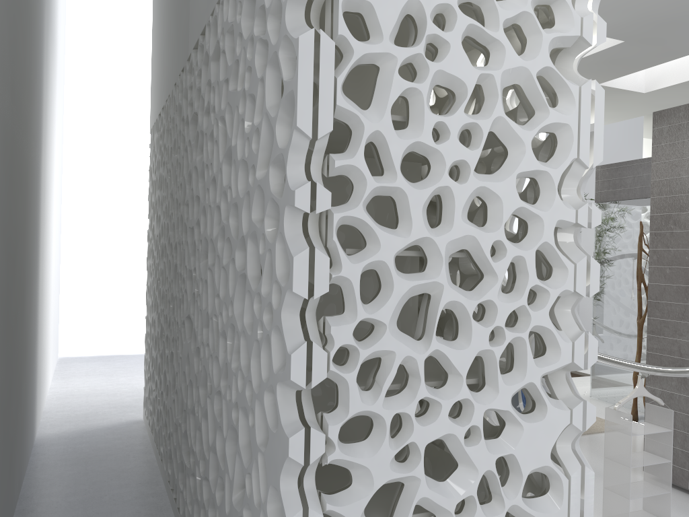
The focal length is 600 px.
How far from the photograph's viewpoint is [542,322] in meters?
2.22

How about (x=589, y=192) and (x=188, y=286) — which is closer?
(x=188, y=286)

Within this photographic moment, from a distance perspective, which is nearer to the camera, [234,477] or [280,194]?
[280,194]

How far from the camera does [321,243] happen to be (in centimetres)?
194

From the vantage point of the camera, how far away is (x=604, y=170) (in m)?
7.21

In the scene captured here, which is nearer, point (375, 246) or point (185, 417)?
point (375, 246)

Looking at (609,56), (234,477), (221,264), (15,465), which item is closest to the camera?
(234,477)

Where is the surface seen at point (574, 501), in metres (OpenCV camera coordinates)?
(0.88, 0.94, 2.30)

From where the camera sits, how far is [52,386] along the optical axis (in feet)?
25.8

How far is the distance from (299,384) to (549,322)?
1.00 metres

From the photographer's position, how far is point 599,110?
2.32 metres

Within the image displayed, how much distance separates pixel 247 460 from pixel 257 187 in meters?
1.07

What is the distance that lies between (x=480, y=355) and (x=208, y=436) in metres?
1.58

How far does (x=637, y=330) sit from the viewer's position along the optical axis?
20.9 feet

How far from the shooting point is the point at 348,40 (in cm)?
190

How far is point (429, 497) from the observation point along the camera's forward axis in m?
2.04

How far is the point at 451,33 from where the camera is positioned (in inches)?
80.6

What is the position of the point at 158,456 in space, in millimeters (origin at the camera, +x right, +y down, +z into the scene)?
(-1580, 1677, 5067)

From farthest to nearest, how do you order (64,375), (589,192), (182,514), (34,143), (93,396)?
(589,192), (64,375), (93,396), (34,143), (182,514)

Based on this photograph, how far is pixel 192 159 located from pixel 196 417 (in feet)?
5.30

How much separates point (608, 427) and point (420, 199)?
257 cm

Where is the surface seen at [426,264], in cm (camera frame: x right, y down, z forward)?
(30, 2, 216)

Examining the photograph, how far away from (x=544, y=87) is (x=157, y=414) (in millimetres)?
4292
